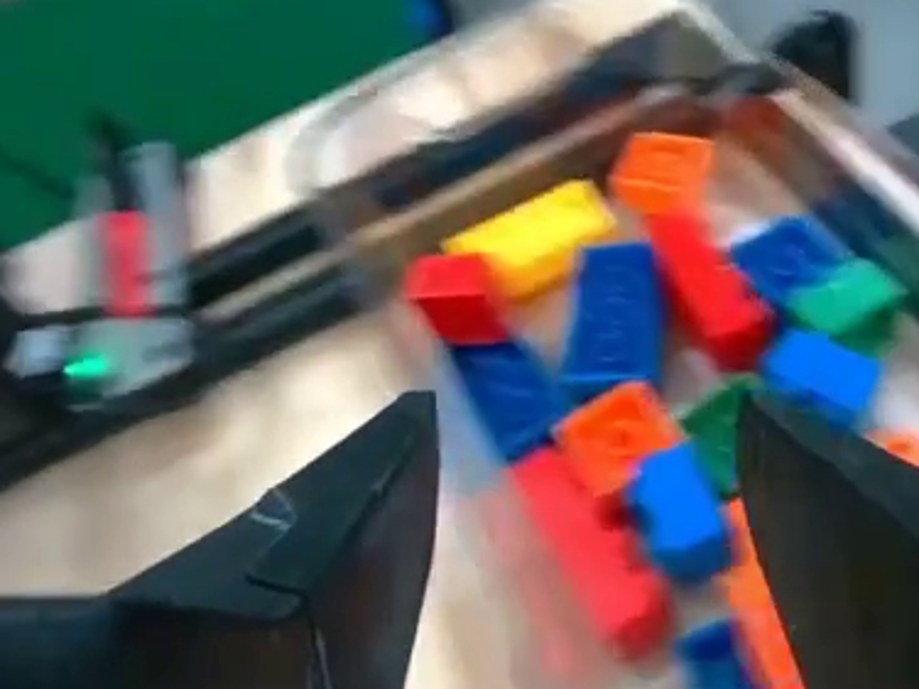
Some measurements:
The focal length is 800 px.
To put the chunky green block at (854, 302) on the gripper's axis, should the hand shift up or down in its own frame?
Down.
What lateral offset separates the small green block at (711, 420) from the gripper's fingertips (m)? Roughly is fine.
0.05 meters right.
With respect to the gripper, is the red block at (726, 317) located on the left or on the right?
Right.
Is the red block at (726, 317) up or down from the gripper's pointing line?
Down.
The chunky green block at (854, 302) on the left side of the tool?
No.
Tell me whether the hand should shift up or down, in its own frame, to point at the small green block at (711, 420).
Down.
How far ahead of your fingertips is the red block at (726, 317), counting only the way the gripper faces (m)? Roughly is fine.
Approximately 0.17 meters.
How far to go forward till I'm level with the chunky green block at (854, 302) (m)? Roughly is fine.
Approximately 0.16 meters.
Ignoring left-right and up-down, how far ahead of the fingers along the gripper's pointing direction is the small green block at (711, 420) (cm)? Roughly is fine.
Approximately 14 centimeters.
